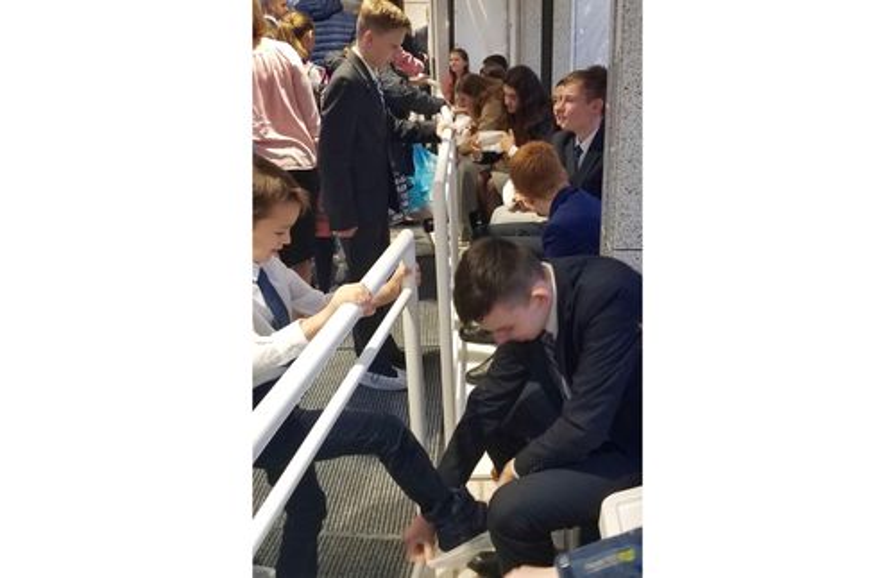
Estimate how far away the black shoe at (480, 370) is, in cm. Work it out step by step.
Edges: (466, 381), (492, 360)
True size across the view ≈ 12.4 cm
Size in pixels = sqrt((492 - 466)^2 + (381 - 360)^2) = 33 px
Focal length ≈ 860 px
Distance from the camera = focal length * true size / size in pixels = 860 * 12.4 / 33 = 323.2 cm
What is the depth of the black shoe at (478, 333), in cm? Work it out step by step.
Edges: (458, 333), (492, 337)
True size across the view ≈ 12.3 cm
Size in pixels = sqrt((492 - 458)^2 + (337 - 333)^2) = 34 px
Distance from the camera = focal length * true size / size in pixels = 860 * 12.3 / 34 = 311.1 cm
